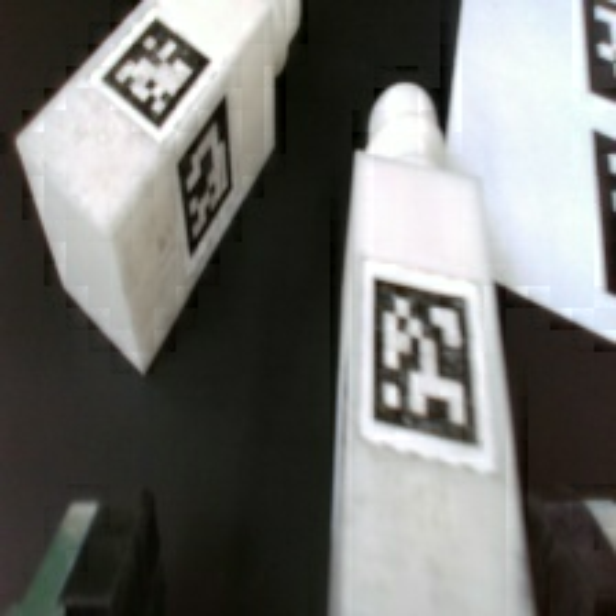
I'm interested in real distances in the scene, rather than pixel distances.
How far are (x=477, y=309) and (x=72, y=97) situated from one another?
0.096 meters

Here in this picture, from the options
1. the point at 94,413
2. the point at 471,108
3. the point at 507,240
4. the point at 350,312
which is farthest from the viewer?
the point at 471,108

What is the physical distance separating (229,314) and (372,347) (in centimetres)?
5.2

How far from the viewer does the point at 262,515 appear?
10.1cm

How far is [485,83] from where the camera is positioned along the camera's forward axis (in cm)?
16.7

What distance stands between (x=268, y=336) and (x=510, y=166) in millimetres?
92

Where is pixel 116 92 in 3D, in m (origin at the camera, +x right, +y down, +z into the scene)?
(-0.048, -0.029, 0.107)

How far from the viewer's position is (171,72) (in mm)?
112

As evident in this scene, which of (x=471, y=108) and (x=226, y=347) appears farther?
(x=471, y=108)

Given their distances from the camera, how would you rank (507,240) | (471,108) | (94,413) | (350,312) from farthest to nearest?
(471,108)
(507,240)
(94,413)
(350,312)

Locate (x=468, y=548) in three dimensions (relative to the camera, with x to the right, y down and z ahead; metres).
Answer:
(0.025, 0.022, 0.069)

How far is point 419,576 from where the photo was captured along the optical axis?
67mm

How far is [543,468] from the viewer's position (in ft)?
0.360

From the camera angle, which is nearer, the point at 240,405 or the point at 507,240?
the point at 240,405

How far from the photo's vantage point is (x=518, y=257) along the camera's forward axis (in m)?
0.136

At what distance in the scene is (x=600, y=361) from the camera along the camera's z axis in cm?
12.3

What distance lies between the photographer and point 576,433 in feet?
0.374

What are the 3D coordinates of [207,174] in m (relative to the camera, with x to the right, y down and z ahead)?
(-0.028, -0.019, 0.117)

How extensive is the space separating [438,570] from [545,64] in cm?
15.1

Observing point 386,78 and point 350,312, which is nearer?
point 350,312

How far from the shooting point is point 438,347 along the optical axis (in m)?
0.084

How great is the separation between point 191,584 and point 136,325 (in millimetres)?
37

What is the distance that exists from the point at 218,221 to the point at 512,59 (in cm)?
12.5
